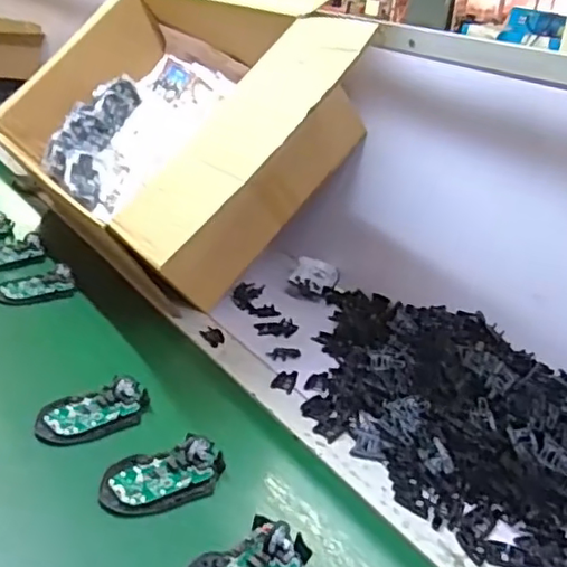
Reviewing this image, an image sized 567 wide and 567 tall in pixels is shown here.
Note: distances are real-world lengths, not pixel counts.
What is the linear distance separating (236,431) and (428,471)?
19.6 centimetres

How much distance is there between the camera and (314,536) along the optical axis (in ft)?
1.877

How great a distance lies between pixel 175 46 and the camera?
121.7 cm

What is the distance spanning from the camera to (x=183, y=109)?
110.9cm

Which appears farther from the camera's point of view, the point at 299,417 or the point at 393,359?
the point at 393,359

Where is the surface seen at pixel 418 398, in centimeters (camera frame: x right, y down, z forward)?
(14.9, 12.7, 74.7)

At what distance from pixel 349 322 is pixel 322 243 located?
0.660 feet

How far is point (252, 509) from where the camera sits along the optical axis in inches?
23.47

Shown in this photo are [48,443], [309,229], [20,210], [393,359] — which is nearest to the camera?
[48,443]

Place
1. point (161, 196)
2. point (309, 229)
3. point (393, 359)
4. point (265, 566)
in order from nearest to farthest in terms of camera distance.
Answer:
1. point (265, 566)
2. point (161, 196)
3. point (393, 359)
4. point (309, 229)

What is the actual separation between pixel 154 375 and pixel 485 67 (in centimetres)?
55.6

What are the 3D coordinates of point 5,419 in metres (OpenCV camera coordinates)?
(-0.271, 0.133, 0.668)

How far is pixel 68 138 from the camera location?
115.9 centimetres

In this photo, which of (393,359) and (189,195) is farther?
(393,359)

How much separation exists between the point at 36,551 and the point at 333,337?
47.0 cm

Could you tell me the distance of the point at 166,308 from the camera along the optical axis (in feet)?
3.013

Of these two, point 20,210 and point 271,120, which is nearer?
point 271,120

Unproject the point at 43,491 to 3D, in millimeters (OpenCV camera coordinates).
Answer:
(-206, 178, 589)

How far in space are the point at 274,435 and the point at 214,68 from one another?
26.59 inches

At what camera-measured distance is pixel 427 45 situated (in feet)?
2.849

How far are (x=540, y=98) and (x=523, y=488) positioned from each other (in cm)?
46.2

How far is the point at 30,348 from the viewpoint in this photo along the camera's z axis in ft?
2.607

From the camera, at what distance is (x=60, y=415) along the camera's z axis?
0.670m
